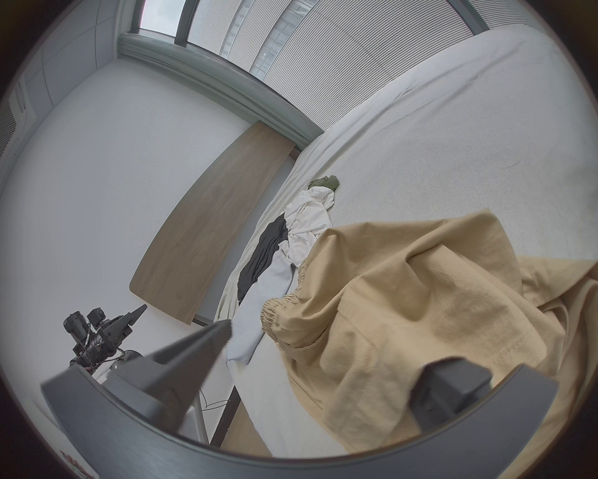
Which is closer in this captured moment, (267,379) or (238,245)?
(267,379)

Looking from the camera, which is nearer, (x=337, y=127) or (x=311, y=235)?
(x=311, y=235)

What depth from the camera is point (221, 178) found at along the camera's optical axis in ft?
3.051

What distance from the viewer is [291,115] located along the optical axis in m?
1.031

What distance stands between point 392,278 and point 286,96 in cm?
148.2

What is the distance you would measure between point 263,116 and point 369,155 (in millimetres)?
1149

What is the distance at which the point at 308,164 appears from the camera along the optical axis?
82.6 cm

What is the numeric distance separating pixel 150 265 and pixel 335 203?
0.935 meters

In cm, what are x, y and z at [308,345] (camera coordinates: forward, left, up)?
(14.6, -1.0, -10.6)

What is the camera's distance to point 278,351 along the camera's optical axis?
10.31 inches

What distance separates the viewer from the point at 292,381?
7.05 inches

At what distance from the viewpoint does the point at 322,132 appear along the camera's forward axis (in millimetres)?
1105

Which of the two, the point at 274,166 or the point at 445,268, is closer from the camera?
the point at 445,268

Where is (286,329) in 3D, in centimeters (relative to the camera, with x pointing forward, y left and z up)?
(13.9, 1.1, -8.3)

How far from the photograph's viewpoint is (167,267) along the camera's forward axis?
70.1cm

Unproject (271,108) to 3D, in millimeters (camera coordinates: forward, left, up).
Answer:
(991, 200, 985)

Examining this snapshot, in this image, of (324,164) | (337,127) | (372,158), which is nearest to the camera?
(372,158)

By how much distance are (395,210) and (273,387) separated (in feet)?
1.161

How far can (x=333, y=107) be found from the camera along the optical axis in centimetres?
98.0

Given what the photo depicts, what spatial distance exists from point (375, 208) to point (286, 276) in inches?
9.66

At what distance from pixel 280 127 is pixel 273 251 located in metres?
1.164

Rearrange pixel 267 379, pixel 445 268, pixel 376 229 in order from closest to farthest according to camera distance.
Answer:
pixel 445 268 < pixel 376 229 < pixel 267 379

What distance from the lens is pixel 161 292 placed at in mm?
660
